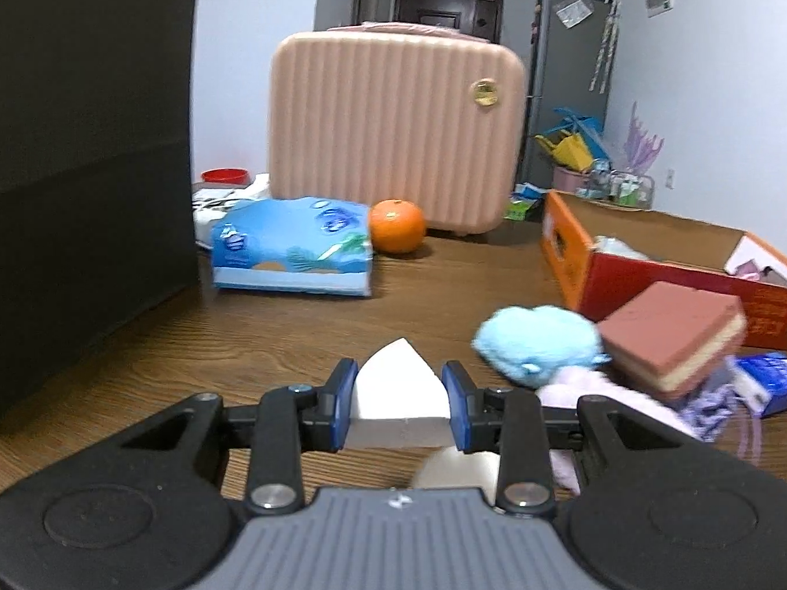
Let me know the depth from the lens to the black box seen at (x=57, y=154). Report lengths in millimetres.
197 millimetres, roughly.

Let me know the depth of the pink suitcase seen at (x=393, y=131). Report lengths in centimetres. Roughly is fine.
The depth is 48 centimetres.

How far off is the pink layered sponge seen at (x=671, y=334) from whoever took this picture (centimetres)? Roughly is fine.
Maybe 22 centimetres.

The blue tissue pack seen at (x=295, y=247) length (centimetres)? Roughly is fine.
I'd say 13 centimetres.

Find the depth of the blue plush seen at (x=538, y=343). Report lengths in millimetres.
Looks like 262 millimetres.

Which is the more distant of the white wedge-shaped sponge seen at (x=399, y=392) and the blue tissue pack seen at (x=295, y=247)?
The blue tissue pack lies farther out.

